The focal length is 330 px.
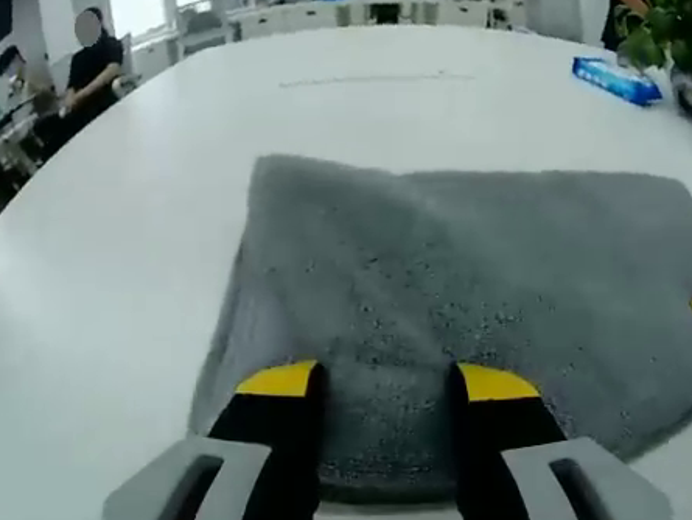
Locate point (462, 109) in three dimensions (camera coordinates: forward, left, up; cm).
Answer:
(30.1, -11.9, 15.5)

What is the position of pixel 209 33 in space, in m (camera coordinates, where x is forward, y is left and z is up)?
(1.925, 1.111, 1.672)

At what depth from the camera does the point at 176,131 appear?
0.344 metres

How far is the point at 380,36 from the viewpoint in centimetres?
63.7

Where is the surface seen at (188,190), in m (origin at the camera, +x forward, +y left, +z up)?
(0.244, 0.129, 0.053)

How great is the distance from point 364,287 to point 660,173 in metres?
0.314

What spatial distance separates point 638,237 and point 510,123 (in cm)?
18.6

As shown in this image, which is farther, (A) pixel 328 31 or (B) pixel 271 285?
(A) pixel 328 31

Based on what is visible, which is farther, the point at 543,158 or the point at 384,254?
the point at 543,158

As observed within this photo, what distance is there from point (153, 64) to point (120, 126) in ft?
8.140

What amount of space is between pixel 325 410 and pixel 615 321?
0.129 m

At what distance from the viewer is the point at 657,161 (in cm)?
21.7

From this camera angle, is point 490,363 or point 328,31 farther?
point 328,31

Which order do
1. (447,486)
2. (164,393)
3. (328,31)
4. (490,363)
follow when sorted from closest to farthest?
(447,486) < (490,363) < (164,393) < (328,31)

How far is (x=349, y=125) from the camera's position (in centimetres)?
29.1

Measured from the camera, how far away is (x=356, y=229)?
0.465 ft

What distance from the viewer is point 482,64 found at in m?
0.434

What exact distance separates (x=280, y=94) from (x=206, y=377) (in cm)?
36.2

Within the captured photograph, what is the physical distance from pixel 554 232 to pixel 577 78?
1.621 feet

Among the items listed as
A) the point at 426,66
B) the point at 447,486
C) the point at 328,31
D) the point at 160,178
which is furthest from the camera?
the point at 328,31

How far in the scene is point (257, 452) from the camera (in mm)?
64

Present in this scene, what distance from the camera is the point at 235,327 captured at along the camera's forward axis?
14.7 cm

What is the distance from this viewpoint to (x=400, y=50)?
51.5 cm
